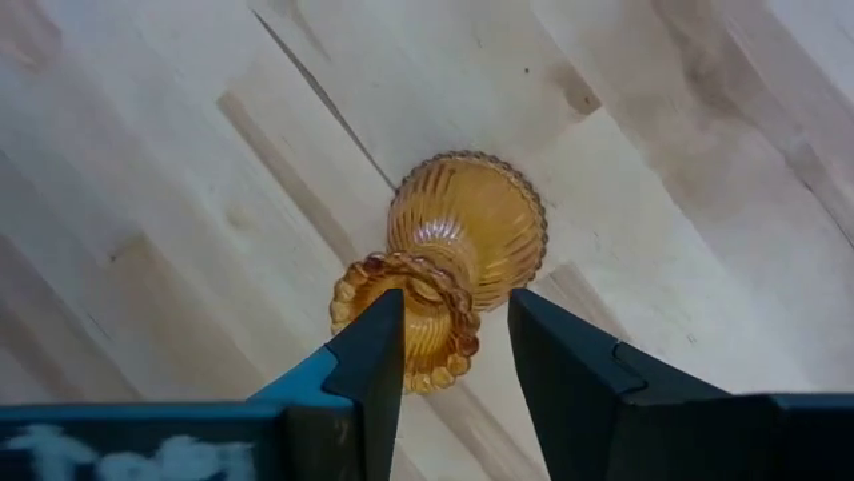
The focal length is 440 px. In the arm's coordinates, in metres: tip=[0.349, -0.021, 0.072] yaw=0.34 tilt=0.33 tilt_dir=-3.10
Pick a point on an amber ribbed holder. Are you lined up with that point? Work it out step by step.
Amber ribbed holder: pixel (467, 213)
Where the gripper would land: (468, 313)
Gap right in the picture ≈ -0.011 m
Gap up in the picture ≈ 0.016 m
Picture right, in the arm's axes = (cos(yaw), sin(yaw)) = (cos(0.34), sin(0.34)) = (0.943, 0.333)
Picture up, in the arm's axes = (-sin(yaw), cos(yaw)) = (-0.333, 0.943)
Move = gap right × picture right + gap up × picture up = -0.011 × (0.943, 0.333) + 0.016 × (-0.333, 0.943) = (-0.016, 0.011) m
Target = tip + move = (0.349, -0.021) + (-0.016, 0.011) = (0.333, -0.010) m
Length of the move = √((-0.016)² + 0.011²) = 0.019 m
Lined up (within 0.02 m)? 0.019 < 0.02, so yes
